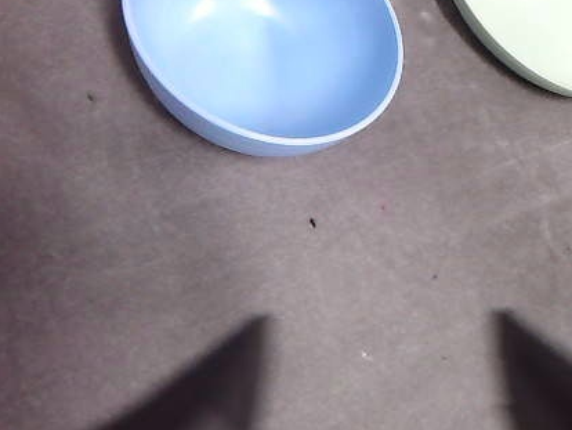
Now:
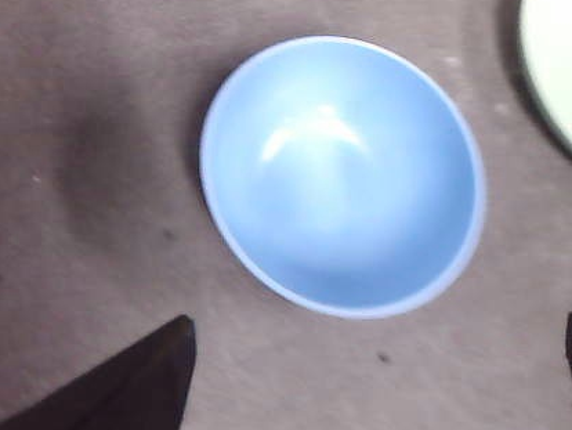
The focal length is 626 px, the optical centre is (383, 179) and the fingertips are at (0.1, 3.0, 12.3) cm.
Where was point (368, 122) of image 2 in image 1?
out of view
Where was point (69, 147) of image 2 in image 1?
out of view
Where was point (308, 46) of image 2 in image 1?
out of view
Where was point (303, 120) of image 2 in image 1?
out of view
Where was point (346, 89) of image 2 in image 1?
out of view
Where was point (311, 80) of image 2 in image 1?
out of view
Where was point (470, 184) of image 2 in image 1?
[392, 48]
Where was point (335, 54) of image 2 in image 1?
out of view
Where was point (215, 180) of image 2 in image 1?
[136, 21]
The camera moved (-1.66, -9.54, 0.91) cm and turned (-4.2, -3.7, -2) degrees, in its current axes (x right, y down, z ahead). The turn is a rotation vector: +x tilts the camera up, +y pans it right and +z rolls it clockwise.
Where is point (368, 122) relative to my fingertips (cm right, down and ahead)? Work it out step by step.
Match in image 1: out of view, so can't triangulate
Estimated depth ≈ 34.1 cm
Right of the camera = (x - centre x) · depth / focal length = (368 - 383) · 34.1 / 626 = -0.8 cm
Down from the camera = (y - centre y) · depth / focal length = (122 - 179) · 34.1 / 626 = -3.1 cm
From the fingertips = (right, down, depth) - fingertips = (-0.8, -3.1, 34.1) - (0.1, 3.0, 12.3) = (-0.9, -6.1, 21.8) cm
Between the fingers? no
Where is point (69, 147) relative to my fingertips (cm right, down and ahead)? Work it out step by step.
Match in image 1: out of view, so can't triangulate
Estimated depth ≈ 30.2 cm
Right of the camera ≈ -15.0 cm
Down from the camera ≈ -1.5 cm
From the fingertips = (right, down, depth) - fingertips = (-15.0, -1.5, 30.2) - (0.1, 3.0, 12.3) = (-15.1, -4.5, 17.9) cm
Between the fingers? no
